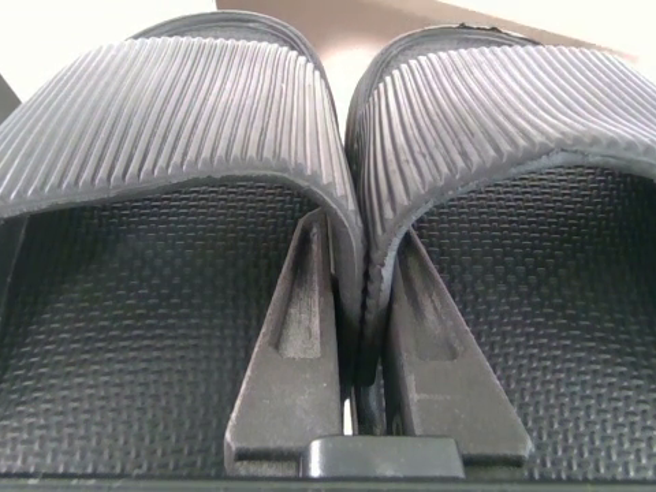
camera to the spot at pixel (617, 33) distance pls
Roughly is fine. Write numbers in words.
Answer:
forty-six centimetres
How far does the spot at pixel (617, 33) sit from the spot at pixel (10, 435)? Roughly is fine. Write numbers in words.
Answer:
fifty-eight centimetres
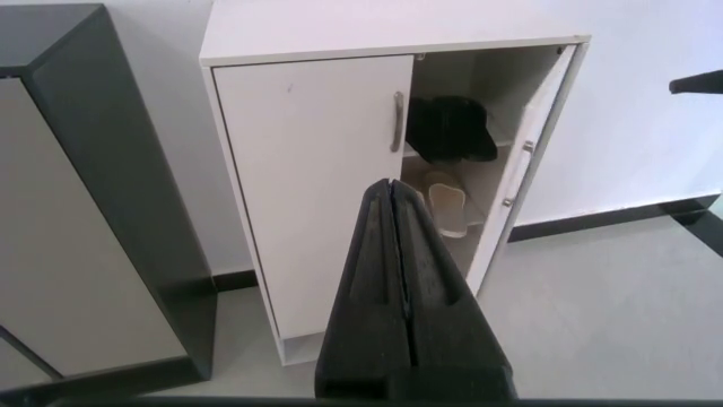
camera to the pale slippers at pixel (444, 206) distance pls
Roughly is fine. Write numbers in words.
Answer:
eighty-five centimetres
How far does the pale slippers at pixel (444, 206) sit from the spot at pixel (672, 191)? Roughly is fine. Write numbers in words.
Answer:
one hundred eight centimetres
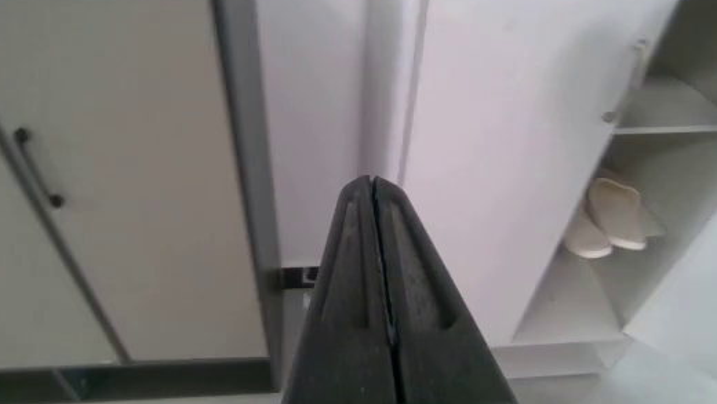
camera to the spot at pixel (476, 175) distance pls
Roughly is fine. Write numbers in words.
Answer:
fifty-seven centimetres
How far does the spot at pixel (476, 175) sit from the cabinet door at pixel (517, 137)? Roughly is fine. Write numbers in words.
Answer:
seven centimetres
